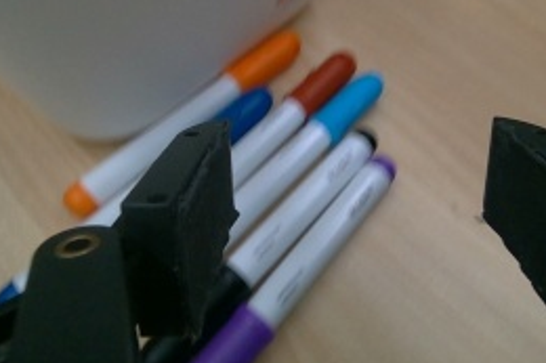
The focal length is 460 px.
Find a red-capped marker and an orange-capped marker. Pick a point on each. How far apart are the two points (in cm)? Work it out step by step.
Red-capped marker: at (328, 78), depth ≈ 22.9 cm
Orange-capped marker: at (257, 68), depth ≈ 22.7 cm
Offset in the image plane ≈ 3.6 cm
Depth offset = 22.9 - 22.7 = 0.2 cm
Straight-line distance = √(offset in the image plane² + depth offset²) = √(3.6² + 0.2²) = 3.6 cm
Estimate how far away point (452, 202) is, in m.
0.219
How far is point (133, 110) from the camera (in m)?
0.190
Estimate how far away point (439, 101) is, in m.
0.250
